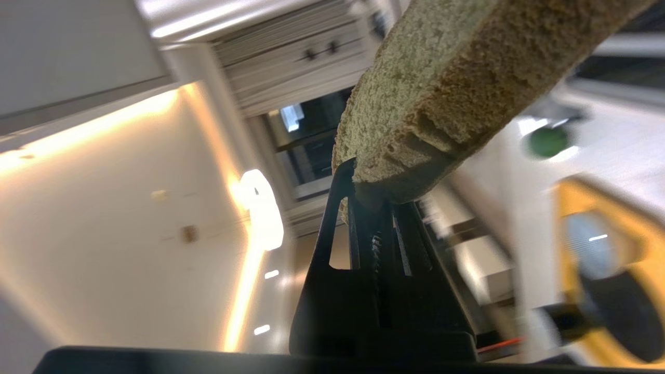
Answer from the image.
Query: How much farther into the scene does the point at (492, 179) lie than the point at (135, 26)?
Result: 2.52 m
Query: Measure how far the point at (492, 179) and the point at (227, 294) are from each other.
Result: 2.95 m
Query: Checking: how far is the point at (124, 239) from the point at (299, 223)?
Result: 3.39 m
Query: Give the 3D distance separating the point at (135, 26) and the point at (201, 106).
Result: 3.86 m
